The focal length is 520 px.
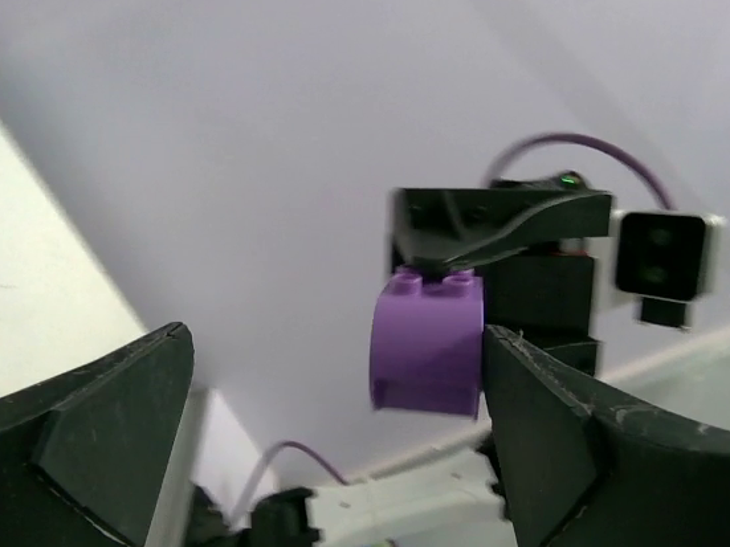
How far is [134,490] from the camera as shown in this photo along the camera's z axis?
110 mm

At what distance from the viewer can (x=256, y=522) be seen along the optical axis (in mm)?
544

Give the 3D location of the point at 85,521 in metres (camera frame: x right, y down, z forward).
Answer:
(-0.050, 0.044, 0.090)

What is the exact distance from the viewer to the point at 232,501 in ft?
2.287

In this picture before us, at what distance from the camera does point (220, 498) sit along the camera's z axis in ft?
2.187

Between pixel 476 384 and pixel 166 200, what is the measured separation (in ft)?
1.955

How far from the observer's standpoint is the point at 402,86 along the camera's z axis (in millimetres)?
644

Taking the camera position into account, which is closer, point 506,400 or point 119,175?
point 506,400

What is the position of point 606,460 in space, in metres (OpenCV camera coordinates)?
(0.035, 0.027, 0.075)

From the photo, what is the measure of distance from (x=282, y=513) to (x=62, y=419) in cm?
50.8

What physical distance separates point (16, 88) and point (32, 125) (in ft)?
0.137

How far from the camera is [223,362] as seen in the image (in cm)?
76.7

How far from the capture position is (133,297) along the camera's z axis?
699mm

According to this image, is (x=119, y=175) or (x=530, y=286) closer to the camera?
(x=530, y=286)

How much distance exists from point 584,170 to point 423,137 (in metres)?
0.229

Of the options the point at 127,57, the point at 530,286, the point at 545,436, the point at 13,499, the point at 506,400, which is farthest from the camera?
the point at 127,57

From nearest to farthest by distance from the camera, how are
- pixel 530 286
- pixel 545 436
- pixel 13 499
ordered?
pixel 13 499
pixel 545 436
pixel 530 286

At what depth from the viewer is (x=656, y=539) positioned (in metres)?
0.064

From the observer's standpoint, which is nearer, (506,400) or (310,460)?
(506,400)

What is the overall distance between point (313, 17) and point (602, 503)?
2.050 ft

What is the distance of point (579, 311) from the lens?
0.847ft

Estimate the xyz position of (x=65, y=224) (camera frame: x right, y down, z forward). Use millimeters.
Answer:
(-339, -56, 577)

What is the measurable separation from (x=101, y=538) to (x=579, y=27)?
0.721 metres
